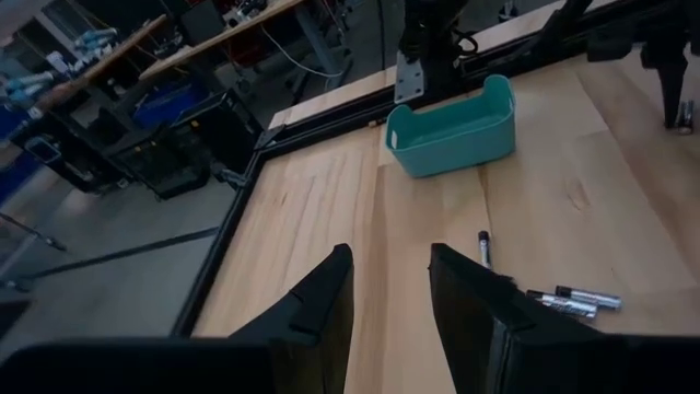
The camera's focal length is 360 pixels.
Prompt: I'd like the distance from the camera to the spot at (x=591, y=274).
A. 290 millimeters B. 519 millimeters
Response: A

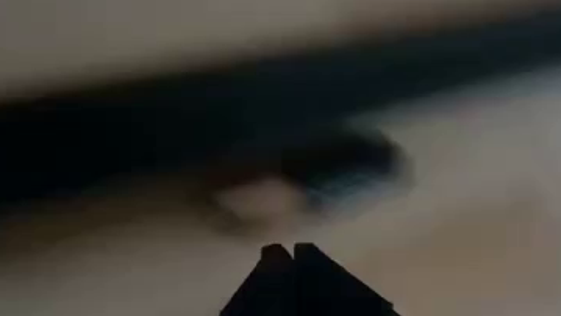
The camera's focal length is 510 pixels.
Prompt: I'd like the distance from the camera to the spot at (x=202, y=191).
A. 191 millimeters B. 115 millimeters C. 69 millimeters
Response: B

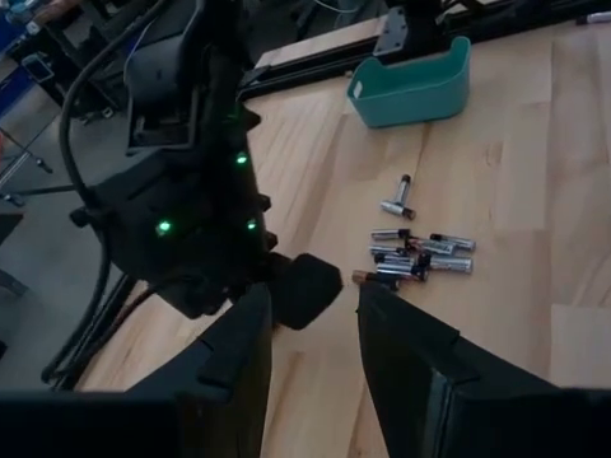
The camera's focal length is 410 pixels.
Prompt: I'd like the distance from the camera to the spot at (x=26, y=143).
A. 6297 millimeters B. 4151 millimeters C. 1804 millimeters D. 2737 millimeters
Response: B

